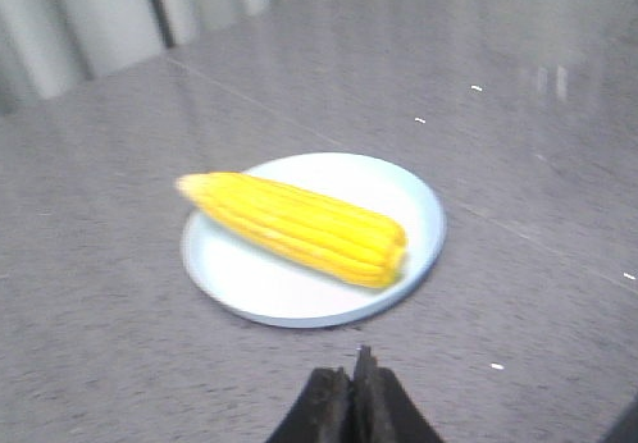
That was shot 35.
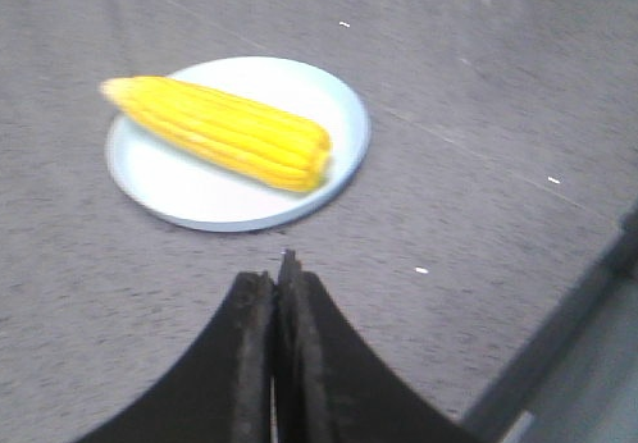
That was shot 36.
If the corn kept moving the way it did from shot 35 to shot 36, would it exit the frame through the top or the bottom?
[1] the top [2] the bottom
1
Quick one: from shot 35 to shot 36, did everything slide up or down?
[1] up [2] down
1
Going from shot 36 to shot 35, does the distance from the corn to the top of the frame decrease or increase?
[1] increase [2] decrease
1
